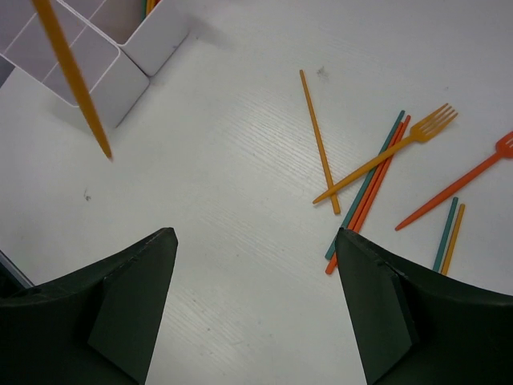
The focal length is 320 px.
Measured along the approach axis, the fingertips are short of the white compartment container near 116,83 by 0.288 m.
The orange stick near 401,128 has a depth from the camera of 0.348 m.
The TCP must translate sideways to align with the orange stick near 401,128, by 0.163 m right.
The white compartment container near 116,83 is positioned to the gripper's left.
